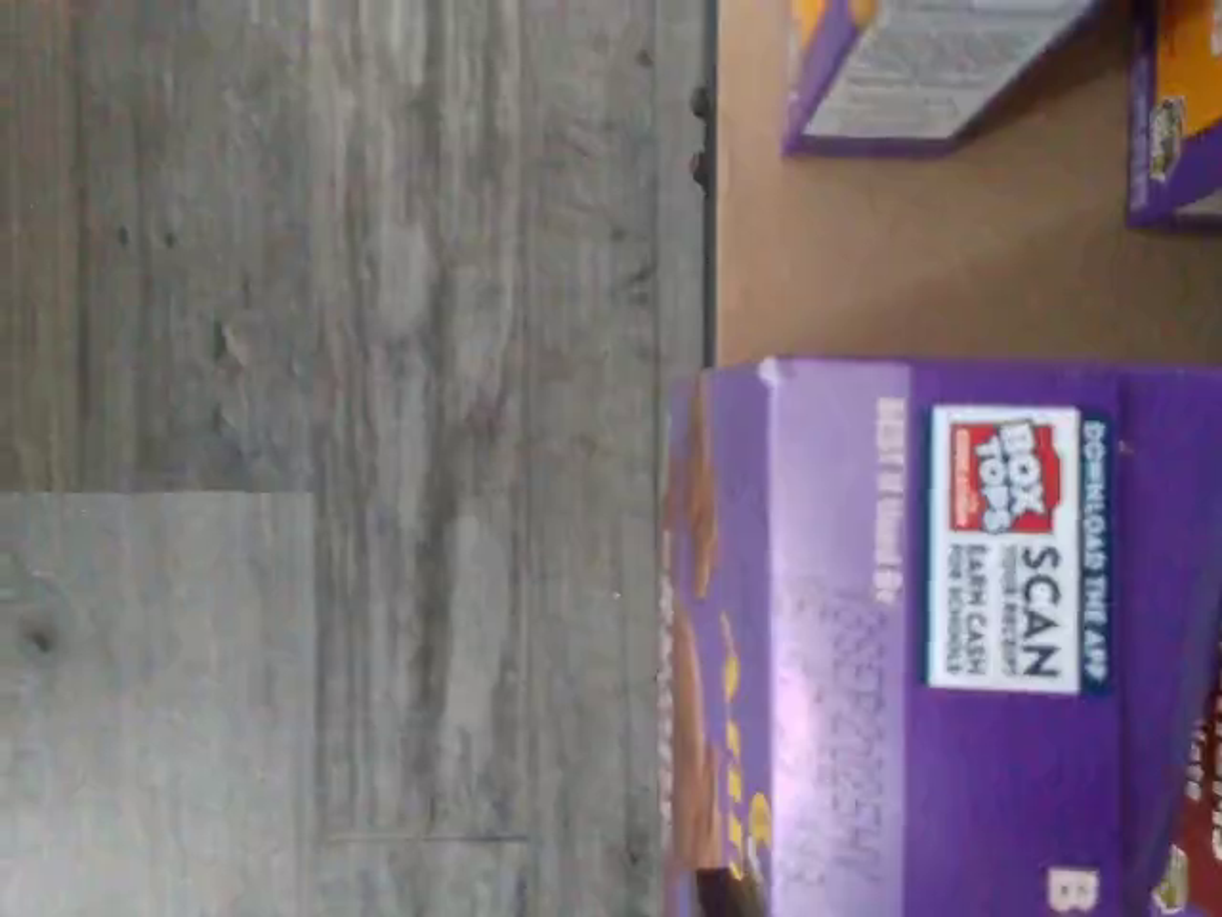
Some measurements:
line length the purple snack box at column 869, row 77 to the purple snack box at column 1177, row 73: 10 cm.
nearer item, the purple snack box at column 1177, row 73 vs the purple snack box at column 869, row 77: The purple snack box at column 869, row 77.
